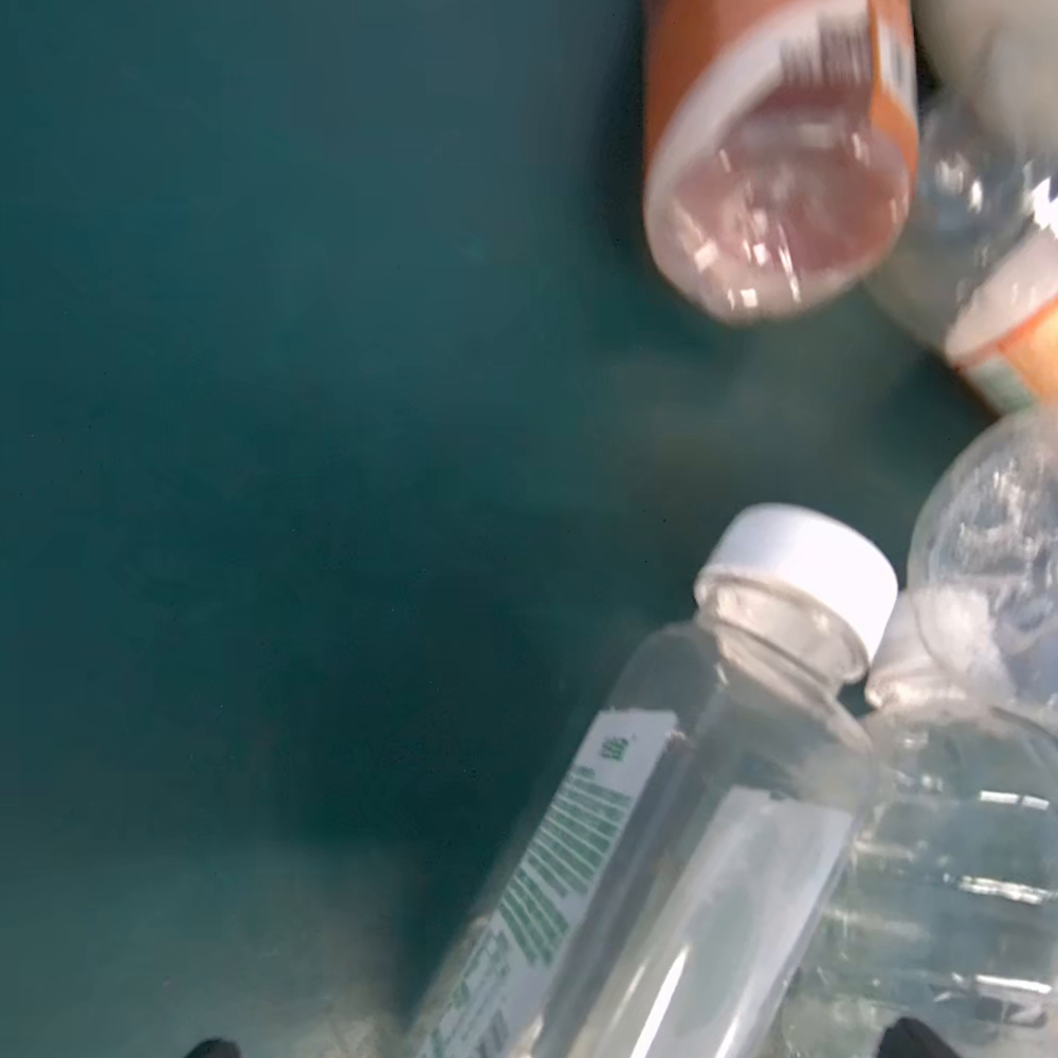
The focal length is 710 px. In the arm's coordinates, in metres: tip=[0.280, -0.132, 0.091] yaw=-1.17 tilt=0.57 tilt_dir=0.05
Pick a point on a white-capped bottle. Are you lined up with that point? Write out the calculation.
White-capped bottle: pixel (606, 988)
Going straight down, the gripper lands at: (466, 883)
Error right in the picture ≈ 0.018 m
Error up in the picture ≈ -0.004 m
Picture right, in the arm's axes = (cos(yaw), sin(yaw)) = (cos(-1.17), sin(-1.17)) = (0.390, -0.921)
Picture up, in the arm's axes = (-sin(yaw), cos(yaw)) = (0.921, 0.390)
Move = error right × picture right + error up × picture up = 0.018 × (0.390, -0.921) + (-0.004) × (0.921, 0.390) = (0.003, -0.018) m
Goal = tip + move = (0.280, -0.132) + (0.003, -0.018) = (0.283, -0.150) m
Length of the move = √(0.003² + (-0.018)²) = 0.018 m
Lined up (within 0.02 m)? 0.018 < 0.02, so yes
